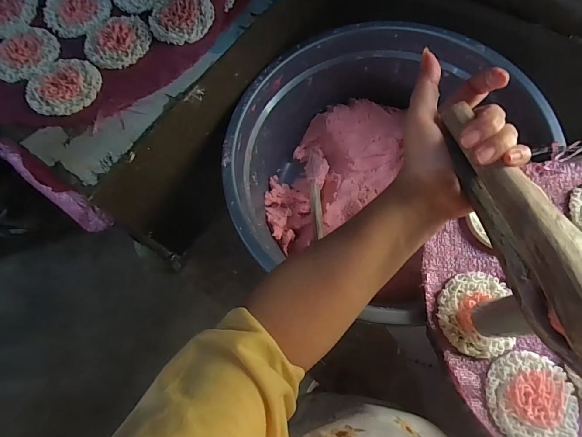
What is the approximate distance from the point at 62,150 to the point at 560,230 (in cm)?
46.2

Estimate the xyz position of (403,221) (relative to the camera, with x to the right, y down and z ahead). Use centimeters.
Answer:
(8.8, 0.2, 26.6)

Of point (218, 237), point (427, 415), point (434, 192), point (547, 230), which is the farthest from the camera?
point (218, 237)

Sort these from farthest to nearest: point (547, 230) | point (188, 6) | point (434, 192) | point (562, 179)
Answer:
1. point (188, 6)
2. point (562, 179)
3. point (434, 192)
4. point (547, 230)

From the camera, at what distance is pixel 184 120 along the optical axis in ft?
1.333

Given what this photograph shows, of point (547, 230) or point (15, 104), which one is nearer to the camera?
point (547, 230)

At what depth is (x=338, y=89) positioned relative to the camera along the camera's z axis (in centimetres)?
57.3

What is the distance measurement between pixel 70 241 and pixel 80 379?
1.896 ft

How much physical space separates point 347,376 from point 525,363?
239mm

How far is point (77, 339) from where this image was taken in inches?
54.17

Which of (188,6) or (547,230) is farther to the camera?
(188,6)

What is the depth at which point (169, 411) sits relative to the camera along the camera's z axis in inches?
8.34

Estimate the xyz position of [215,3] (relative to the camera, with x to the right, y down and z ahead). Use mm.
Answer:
(-92, -262, 429)

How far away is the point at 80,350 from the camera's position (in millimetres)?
1399

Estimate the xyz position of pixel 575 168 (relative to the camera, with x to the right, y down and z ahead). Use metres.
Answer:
(0.325, -0.057, 0.376)

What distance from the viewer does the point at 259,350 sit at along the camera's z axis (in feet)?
0.813

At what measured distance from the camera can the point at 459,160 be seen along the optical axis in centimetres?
25.9

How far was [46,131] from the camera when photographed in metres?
0.394

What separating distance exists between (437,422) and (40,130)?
0.623 meters

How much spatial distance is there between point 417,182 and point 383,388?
0.349 metres

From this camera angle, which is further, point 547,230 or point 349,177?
point 349,177

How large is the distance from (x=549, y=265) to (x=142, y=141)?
387 mm

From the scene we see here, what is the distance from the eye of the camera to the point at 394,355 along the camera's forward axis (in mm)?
493
